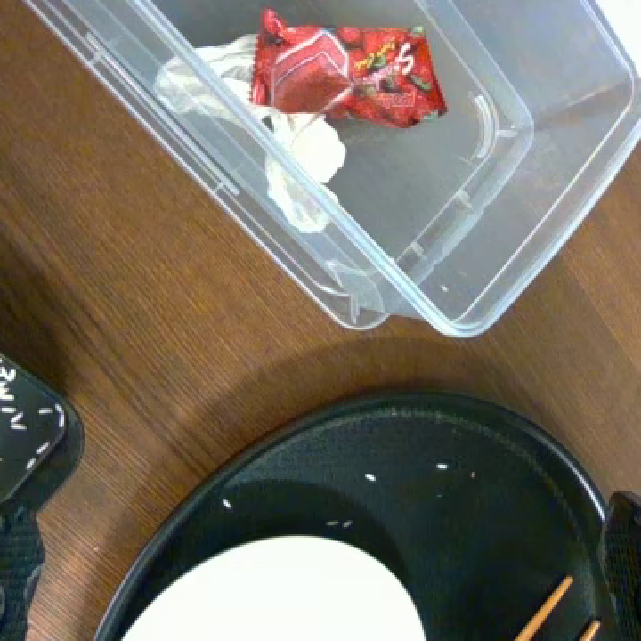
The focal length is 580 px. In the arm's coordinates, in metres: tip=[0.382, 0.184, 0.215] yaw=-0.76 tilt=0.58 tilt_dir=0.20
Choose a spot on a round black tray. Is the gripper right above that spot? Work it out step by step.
Round black tray: at (421, 478)
Where the gripper would land: (173, 387)
Gap right in the picture: about 0.150 m
Gap up in the picture: about -0.060 m
Picture right, in the arm's axes = (cos(yaw), sin(yaw)) = (cos(-0.76), sin(-0.76)) = (0.725, -0.689)
Picture up, in the arm's axes = (-sin(yaw), cos(yaw)) = (0.689, 0.725)
Move = gap right * picture right + gap up * picture up = 0.150 * (0.725, -0.689) + (-0.060) * (0.689, 0.725) = (0.067, -0.147) m
New position = tip + move = (0.382, 0.184) + (0.067, -0.147) = (0.449, 0.037) m
Distance to move = sqrt(0.067^2 + (-0.147)^2) = 0.162 m
Lined up (within 0.02 m)? 0.162 >= 0.02, so no
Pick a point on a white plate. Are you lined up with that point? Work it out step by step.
White plate: at (301, 588)
Where the gripper would land: (173, 387)
Gap right in the picture: about 0.071 m
Gap up in the picture: about -0.116 m
Picture right, in the arm's axes = (cos(yaw), sin(yaw)) = (cos(-0.76), sin(-0.76)) = (0.725, -0.689)
Picture up, in the arm's axes = (-sin(yaw), cos(yaw)) = (0.689, 0.725)
Move = gap right * picture right + gap up * picture up = 0.071 * (0.725, -0.689) + (-0.116) * (0.689, 0.725) = (-0.028, -0.133) m
New position = tip + move = (0.382, 0.184) + (-0.028, -0.133) = (0.354, 0.051) m
Distance to move = sqrt((-0.028)^2 + (-0.133)^2) = 0.136 m
Lined up (within 0.02 m)? 0.136 >= 0.02, so no
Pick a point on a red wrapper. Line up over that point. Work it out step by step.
Red wrapper: at (346, 72)
Where the gripper would land: (173, 387)
Gap right in the picture: about 0.082 m
Gap up in the picture: about 0.166 m
Picture right, in the arm's axes = (cos(yaw), sin(yaw)) = (cos(-0.76), sin(-0.76)) = (0.725, -0.689)
Picture up, in the arm's axes = (-sin(yaw), cos(yaw)) = (0.689, 0.725)
Move = gap right * picture right + gap up * picture up = 0.082 * (0.725, -0.689) + 0.166 * (0.689, 0.725) = (0.174, 0.064) m
New position = tip + move = (0.382, 0.184) + (0.174, 0.064) = (0.556, 0.248) m
Distance to move = sqrt(0.174^2 + 0.064^2) = 0.185 m
Already lined up (within 0.02 m)? 0.185 >= 0.02, so no
